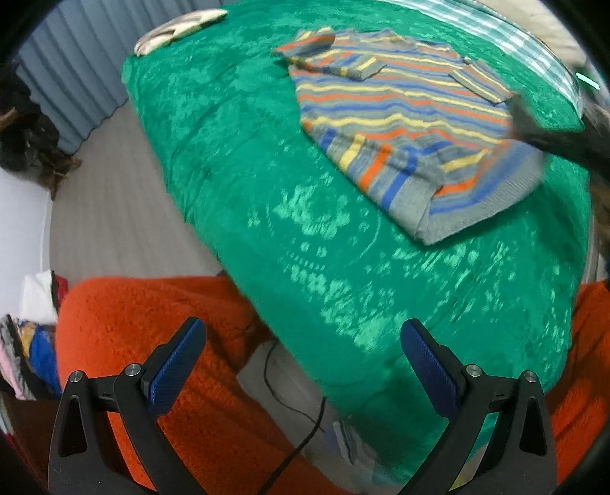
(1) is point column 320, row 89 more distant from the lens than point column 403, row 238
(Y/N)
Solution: Y
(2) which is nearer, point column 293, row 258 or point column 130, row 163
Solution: point column 293, row 258
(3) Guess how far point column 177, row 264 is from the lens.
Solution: ~72.3 cm
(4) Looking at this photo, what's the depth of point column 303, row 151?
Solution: ~21.4 cm
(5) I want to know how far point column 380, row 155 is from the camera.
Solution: ~19.4 cm
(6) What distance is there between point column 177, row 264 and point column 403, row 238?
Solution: ~74.7 cm
